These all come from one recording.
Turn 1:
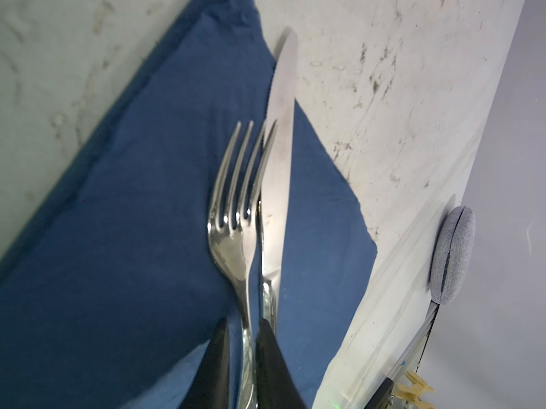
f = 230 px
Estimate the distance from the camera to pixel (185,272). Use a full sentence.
Pixel (185,272) sits 78 mm from the camera.
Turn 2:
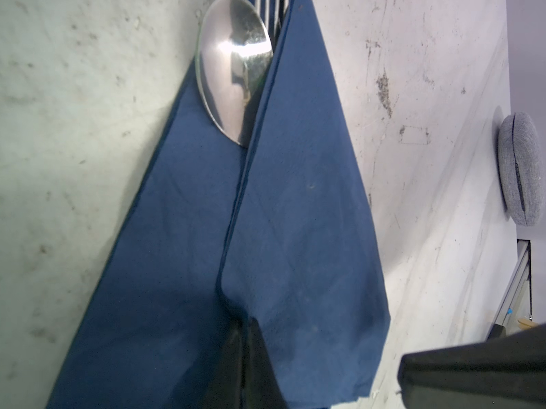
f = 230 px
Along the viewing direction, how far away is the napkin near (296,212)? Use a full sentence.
Looking through the camera, the napkin near (296,212) is about 111 mm away.
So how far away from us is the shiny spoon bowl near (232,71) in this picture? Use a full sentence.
The shiny spoon bowl near (232,71) sits 86 mm from the camera.
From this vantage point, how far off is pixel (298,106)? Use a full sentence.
Measured from the camera, pixel (298,106) is 107 mm away.
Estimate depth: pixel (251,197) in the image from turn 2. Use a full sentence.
From where the picture was taken, pixel (251,197) in the image from turn 2 is about 95 mm away.
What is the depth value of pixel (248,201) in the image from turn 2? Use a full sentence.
From where the picture was taken, pixel (248,201) in the image from turn 2 is about 95 mm away.
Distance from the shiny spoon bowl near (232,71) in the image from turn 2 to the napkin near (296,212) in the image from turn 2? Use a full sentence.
A straight line from the napkin near (296,212) in the image from turn 2 to the shiny spoon bowl near (232,71) in the image from turn 2 would be 62 mm long.
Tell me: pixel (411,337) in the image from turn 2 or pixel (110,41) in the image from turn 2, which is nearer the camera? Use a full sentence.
Between pixel (110,41) in the image from turn 2 and pixel (411,337) in the image from turn 2, the nearer to the camera turns out to be pixel (110,41) in the image from turn 2.
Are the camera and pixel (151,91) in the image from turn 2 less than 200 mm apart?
yes
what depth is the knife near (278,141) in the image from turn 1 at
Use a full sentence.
The picture puts the knife near (278,141) in the image from turn 1 at a depth of 92 mm.
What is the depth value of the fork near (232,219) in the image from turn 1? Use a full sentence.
Along the camera's viewing axis, the fork near (232,219) in the image from turn 1 is 86 mm out.
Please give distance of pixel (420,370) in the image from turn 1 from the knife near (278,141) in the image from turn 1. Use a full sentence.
Measured in 3D, the distance from pixel (420,370) in the image from turn 1 to the knife near (278,141) in the image from turn 1 is 754 mm.
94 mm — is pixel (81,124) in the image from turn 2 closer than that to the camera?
yes
